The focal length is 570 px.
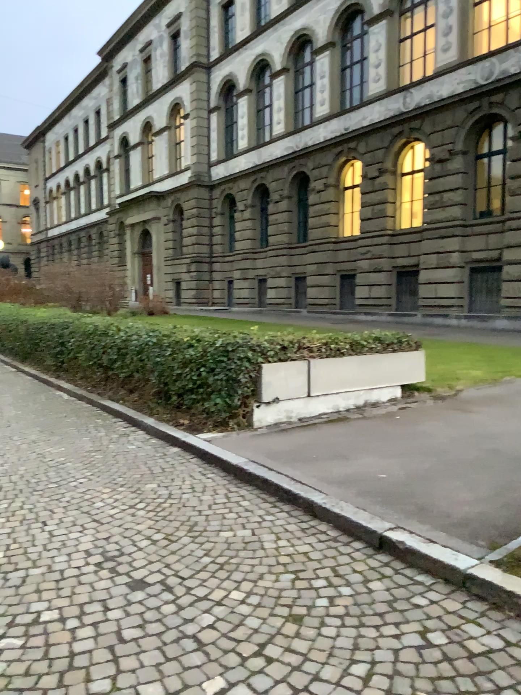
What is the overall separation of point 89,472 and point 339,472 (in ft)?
6.98

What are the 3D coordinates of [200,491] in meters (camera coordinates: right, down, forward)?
(-0.46, 1.20, 4.53)

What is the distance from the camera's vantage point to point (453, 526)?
3504 mm

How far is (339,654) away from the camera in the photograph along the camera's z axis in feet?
8.03

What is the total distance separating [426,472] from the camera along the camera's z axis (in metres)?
4.48

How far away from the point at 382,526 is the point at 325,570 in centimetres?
55

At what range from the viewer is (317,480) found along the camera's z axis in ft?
14.3

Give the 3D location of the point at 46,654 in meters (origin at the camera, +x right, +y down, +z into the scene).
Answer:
(-0.91, 1.34, 2.45)

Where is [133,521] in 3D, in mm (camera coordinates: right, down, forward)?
(-859, 1231, 3898)

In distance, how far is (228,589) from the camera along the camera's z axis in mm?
2992

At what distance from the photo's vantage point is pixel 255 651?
247cm

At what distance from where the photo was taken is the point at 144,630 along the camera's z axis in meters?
2.63

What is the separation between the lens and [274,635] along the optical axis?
2.59 meters

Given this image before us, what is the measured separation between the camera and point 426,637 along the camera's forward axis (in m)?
2.56

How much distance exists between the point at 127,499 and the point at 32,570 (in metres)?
1.13
